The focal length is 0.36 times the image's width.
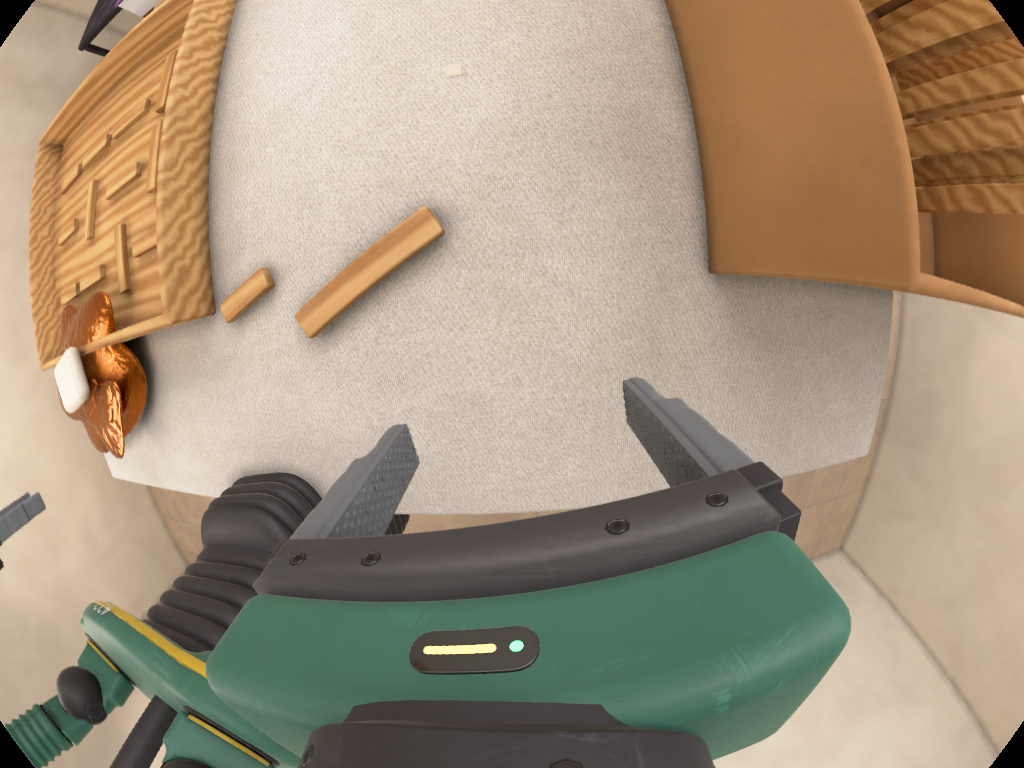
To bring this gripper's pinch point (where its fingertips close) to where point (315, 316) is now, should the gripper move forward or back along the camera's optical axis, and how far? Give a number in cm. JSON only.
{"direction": "forward", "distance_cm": 34.0}

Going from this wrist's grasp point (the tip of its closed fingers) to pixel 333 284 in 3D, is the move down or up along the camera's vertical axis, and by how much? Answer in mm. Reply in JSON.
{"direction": "up", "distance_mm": 174}

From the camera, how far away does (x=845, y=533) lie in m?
1.607

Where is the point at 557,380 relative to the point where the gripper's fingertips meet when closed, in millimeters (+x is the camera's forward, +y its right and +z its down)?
(390, 69, -26)

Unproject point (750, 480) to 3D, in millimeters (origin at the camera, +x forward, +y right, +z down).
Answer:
(76, 59, 24)

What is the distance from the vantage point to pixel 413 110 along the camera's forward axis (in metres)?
0.454

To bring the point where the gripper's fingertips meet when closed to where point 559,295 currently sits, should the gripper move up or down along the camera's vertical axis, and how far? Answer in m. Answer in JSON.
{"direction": "up", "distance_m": 0.152}

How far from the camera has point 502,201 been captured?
19.63 inches

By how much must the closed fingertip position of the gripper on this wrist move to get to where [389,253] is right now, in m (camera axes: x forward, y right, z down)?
(0.312, -0.181, -0.211)

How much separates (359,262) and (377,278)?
3.9 cm

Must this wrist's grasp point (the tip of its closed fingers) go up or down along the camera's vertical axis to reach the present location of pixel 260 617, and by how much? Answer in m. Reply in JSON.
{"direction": "down", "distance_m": 0.025}

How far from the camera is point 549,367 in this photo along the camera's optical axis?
56.9cm

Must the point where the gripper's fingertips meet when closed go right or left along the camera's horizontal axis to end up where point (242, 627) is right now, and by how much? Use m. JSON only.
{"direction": "left", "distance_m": 0.054}

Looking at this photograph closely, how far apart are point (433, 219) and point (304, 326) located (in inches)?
10.59

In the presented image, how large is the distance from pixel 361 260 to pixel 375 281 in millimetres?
40

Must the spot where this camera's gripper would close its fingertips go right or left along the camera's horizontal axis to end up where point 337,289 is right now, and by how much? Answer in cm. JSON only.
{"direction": "left", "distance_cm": 27.1}

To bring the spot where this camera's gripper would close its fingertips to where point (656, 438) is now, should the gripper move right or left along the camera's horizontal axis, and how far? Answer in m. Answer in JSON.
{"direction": "right", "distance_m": 0.053}

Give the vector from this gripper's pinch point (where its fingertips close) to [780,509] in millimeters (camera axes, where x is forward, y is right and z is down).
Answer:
(-119, 59, 8)

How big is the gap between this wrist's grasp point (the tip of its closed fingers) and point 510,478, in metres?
0.465

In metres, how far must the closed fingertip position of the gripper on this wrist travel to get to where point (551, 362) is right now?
0.390
